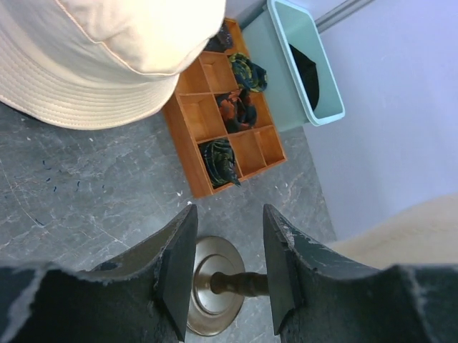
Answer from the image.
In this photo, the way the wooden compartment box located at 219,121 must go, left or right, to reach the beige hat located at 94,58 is left.
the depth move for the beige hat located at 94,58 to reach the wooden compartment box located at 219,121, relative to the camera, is farther
